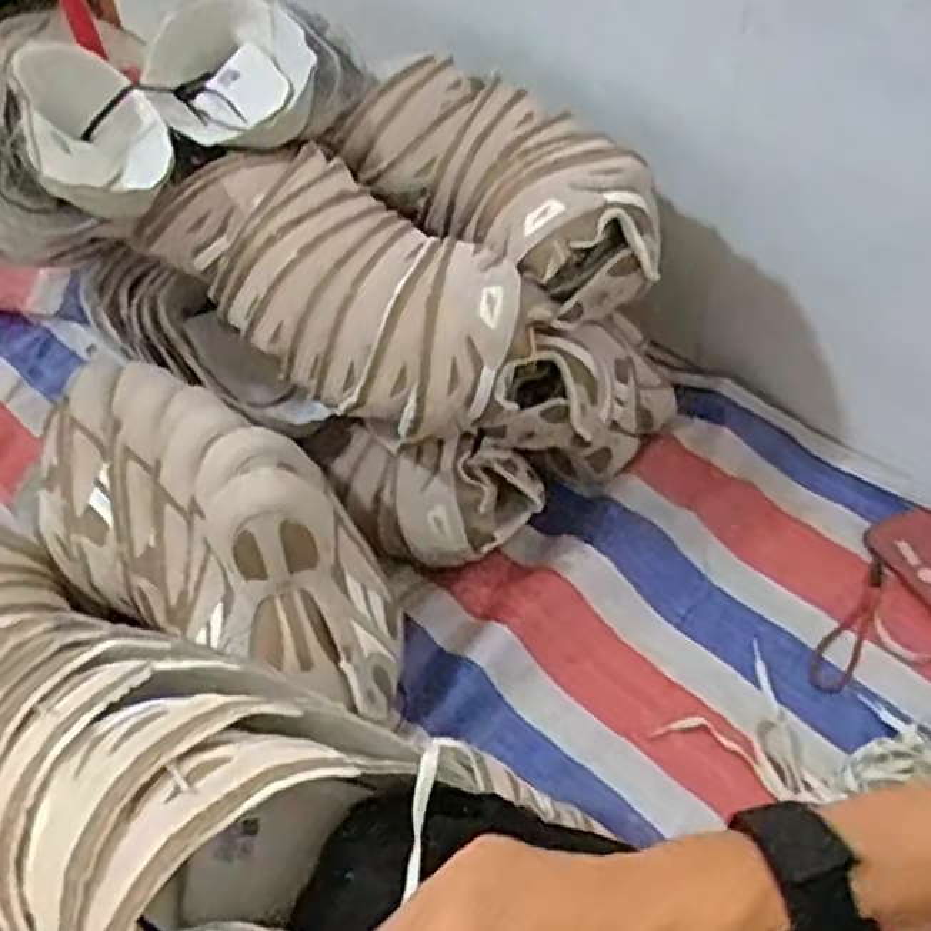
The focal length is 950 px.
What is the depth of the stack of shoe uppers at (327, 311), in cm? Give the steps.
Edge pixels: (152, 208), (485, 410)
True span ≈ 33.1 cm
Apparent span = sqrt((485 - 152)^2 + (410 - 208)^2) = 389 px
Depth = focal length * true span / apparent span = 950 * 33.1 / 389 = 80.8 cm
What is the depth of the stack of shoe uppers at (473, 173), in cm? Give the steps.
Edge pixels: (365, 93), (657, 278)
True span ≈ 31.5 cm
Apparent span = sqrt((657 - 365)^2 + (278 - 93)^2) = 346 px
Depth = focal length * true span / apparent span = 950 * 31.5 / 346 = 86.5 cm
